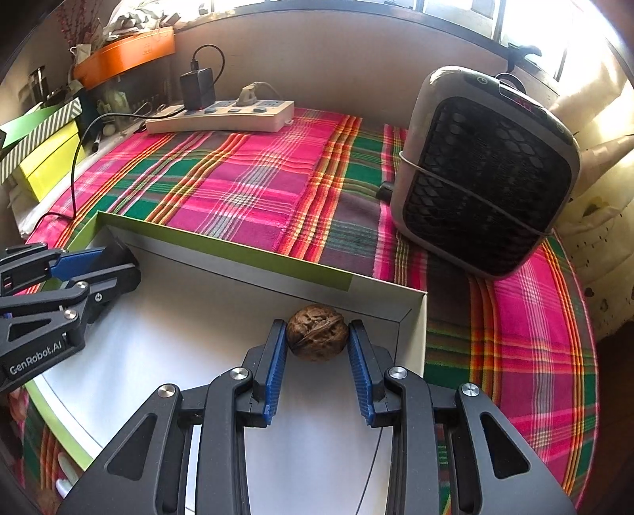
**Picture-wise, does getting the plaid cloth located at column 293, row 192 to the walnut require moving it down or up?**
Down.

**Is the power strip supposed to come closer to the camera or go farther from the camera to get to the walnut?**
Closer.

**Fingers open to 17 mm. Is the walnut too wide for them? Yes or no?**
Yes.

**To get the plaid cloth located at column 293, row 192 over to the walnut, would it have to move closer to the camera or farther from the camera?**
Closer.

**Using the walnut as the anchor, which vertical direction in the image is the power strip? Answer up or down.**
Up.

